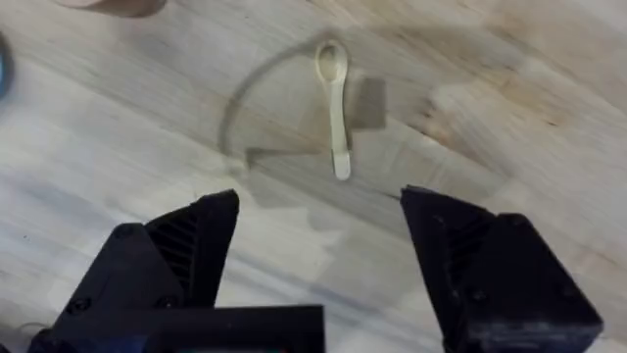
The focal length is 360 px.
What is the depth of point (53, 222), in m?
0.316
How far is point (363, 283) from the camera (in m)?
0.343
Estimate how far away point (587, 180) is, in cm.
31.5
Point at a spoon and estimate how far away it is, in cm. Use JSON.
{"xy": [331, 55], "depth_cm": 27.5}
